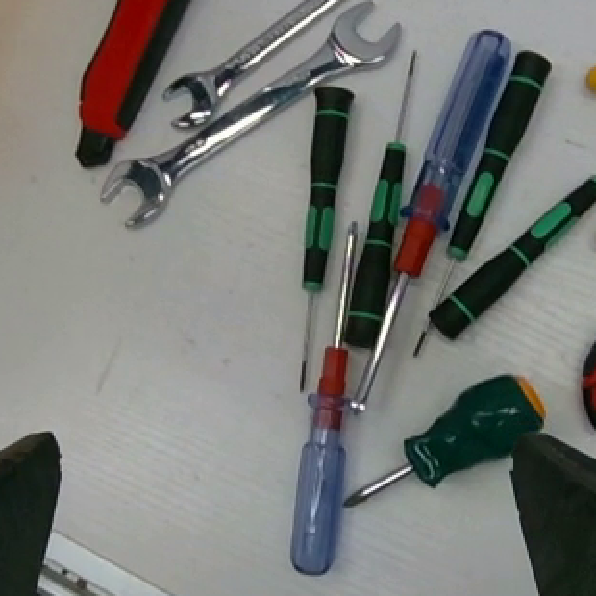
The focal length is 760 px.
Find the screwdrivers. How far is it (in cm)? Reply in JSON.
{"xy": [389, 237], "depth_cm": 35.1}
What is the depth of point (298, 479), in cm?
34.8
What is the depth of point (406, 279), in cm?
34.3
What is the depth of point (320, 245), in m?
0.358
